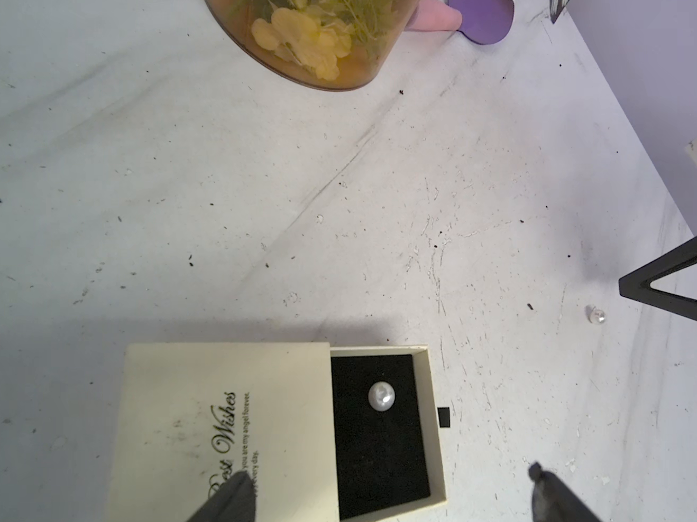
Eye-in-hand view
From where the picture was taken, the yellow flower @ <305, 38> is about 23.2 centimeters away.
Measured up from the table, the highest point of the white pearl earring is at 3.1 centimeters.
